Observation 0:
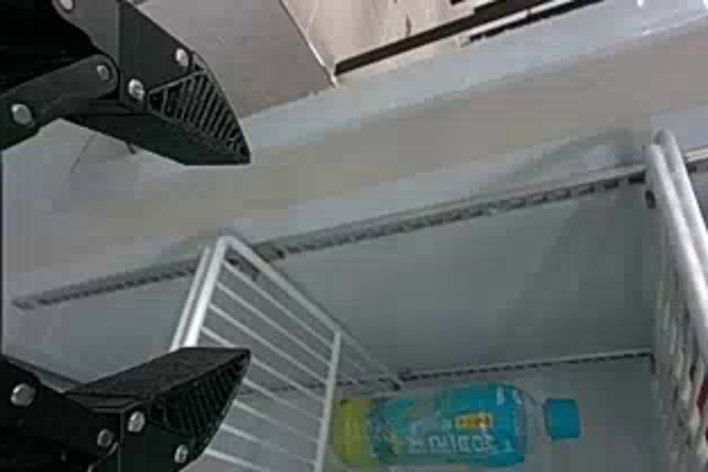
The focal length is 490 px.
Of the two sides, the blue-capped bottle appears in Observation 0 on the right.
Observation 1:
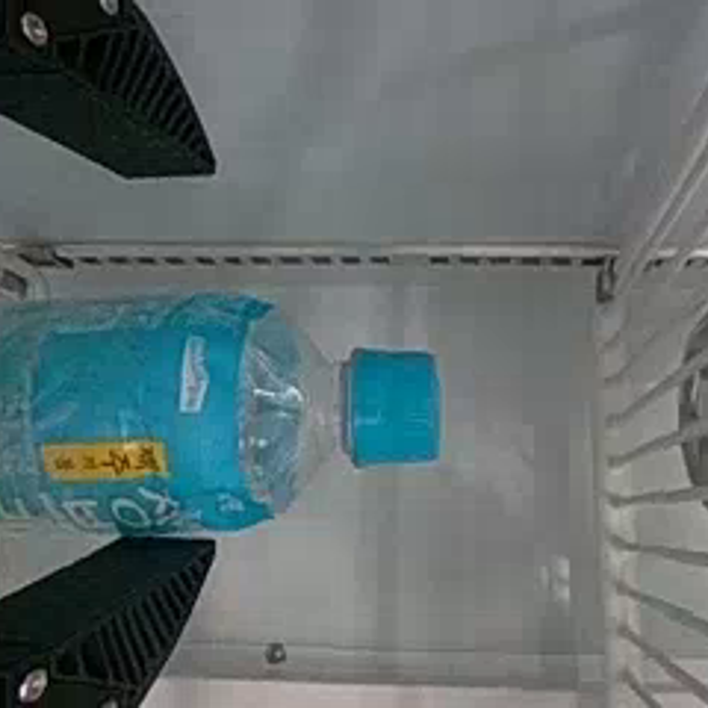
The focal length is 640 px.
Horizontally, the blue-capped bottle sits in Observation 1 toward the left.
